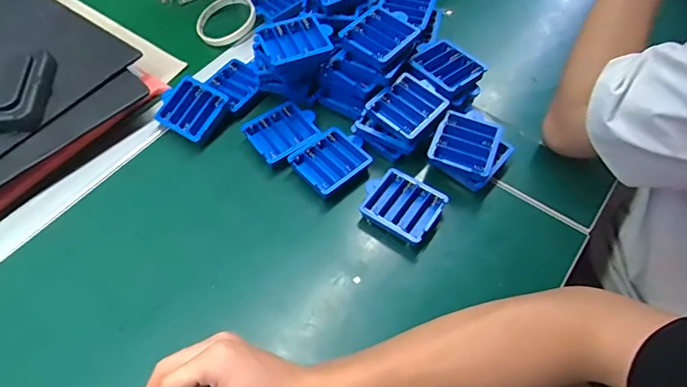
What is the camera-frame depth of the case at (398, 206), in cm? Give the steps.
Opposite edges: (366, 184), (437, 222)
Physical size across the line of sight ~ 8.3 cm
Size in the image = sqrt((437 - 366)**2 + (222 - 184)**2) = 81 px
Focal length ~ 450 px
Depth = focal length * physical size / size in the image = 450 * 8.3 / 81 = 46.1 cm
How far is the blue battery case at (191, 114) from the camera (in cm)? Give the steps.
Opposite edges: (165, 93), (220, 122)
Physical size across the line of sight ~ 7.4 cm
Size in the image = sqrt((220 - 165)**2 + (122 - 93)**2) = 62 px
Depth = focal length * physical size / size in the image = 450 * 7.4 / 62 = 53.7 cm
